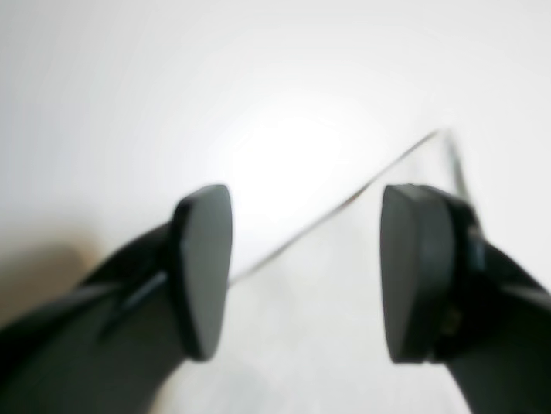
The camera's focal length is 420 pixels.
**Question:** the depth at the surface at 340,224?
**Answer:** Measured from the camera, the surface at 340,224 is 21.9 centimetres away.

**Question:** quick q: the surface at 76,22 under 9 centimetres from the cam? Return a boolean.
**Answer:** false

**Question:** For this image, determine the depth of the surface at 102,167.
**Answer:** Along the camera's viewing axis, the surface at 102,167 is 18.8 centimetres out.

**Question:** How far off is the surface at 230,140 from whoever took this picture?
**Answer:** The distance between the lens and the surface at 230,140 is 20.8 centimetres.

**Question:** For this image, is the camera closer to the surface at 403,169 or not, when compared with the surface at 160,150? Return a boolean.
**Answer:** false

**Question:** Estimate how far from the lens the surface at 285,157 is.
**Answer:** The surface at 285,157 is at a depth of 21.6 centimetres.

